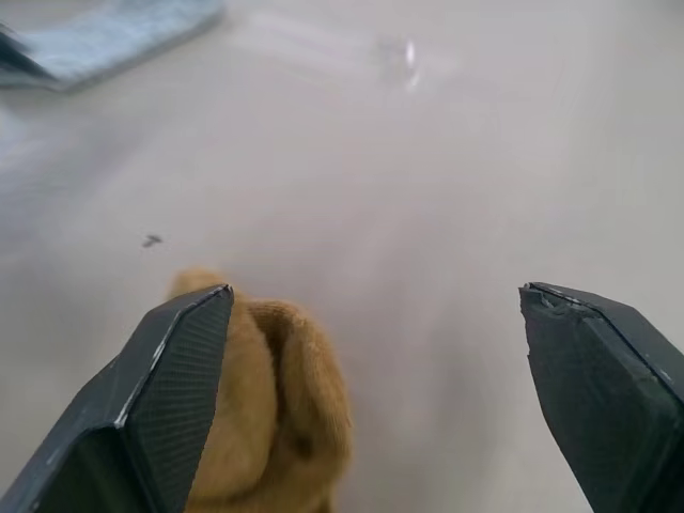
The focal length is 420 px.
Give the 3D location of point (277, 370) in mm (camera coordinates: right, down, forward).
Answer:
(-18, 35, 129)

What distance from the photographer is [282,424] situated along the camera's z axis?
123 mm

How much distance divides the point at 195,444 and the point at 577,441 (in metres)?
0.068

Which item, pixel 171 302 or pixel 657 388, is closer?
pixel 657 388

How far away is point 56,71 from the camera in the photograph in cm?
27.2

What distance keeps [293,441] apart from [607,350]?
8.7 centimetres

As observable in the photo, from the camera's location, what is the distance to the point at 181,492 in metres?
0.069

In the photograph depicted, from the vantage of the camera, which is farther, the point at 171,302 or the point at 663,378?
the point at 171,302

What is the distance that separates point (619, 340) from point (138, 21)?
371 mm

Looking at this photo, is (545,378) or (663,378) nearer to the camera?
(663,378)

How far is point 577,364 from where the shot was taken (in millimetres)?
74

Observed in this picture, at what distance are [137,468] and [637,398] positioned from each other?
72mm

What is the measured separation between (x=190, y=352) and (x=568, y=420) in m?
0.070

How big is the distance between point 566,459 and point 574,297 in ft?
0.099

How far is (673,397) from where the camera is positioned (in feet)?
0.187

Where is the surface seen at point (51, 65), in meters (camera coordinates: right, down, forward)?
(-0.187, -0.126, 0.275)

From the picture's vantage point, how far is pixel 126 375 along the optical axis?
63 millimetres

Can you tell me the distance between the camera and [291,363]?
0.415 ft

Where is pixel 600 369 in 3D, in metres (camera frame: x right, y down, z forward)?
(0.043, 0.018, 0.068)

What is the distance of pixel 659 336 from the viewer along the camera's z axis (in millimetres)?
67

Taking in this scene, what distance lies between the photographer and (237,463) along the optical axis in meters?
0.108
